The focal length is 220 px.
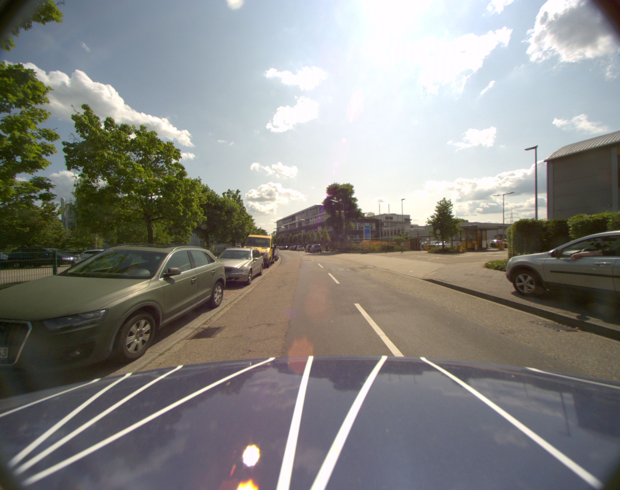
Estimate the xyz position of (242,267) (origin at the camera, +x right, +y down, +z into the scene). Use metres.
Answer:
(-2.77, 0.78, 8.72)

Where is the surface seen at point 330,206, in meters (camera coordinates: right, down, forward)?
(3.63, -7.90, 41.73)

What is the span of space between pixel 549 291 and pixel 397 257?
60.7ft

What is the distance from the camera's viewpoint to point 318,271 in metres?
13.0

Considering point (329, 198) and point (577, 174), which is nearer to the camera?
point (577, 174)

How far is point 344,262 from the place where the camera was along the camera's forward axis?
19.7 m

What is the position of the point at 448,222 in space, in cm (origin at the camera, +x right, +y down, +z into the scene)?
(1721, -307, 2735)

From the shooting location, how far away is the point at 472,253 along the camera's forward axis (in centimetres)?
2429

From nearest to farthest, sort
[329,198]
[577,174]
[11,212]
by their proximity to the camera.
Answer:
[11,212]
[577,174]
[329,198]

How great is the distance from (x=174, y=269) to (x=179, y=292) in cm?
72

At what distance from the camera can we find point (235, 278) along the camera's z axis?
8.04 m

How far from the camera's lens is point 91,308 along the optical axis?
2.73 m

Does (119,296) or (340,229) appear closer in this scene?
(119,296)

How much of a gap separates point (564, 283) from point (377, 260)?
16.0 meters

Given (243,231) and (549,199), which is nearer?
(549,199)

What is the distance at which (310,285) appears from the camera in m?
9.02

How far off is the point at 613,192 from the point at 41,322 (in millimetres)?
24437

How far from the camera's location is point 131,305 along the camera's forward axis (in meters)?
3.02

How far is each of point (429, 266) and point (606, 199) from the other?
37.5 feet

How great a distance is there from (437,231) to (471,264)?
1477cm

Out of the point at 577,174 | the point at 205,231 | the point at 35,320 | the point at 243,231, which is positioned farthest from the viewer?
the point at 243,231

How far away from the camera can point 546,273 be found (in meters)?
4.88

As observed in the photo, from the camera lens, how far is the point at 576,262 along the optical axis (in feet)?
14.3
